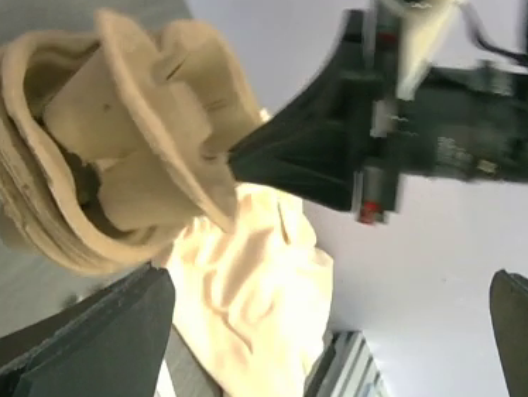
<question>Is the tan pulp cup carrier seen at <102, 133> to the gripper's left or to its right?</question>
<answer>Left</answer>
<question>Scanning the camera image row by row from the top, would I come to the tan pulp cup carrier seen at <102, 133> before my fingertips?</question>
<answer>Yes</answer>
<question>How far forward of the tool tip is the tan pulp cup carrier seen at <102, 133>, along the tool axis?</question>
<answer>~9.0 centimetres</answer>
